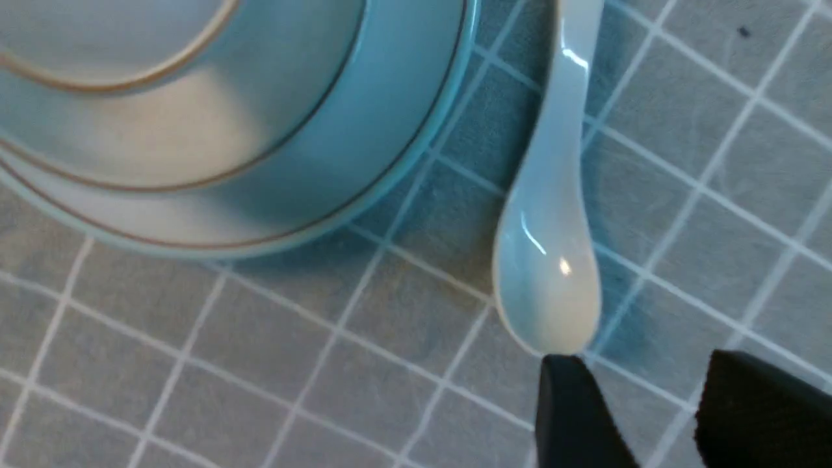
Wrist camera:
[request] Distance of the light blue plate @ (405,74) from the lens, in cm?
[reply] 20.4
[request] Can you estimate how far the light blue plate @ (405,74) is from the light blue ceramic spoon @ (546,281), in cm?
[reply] 9.1
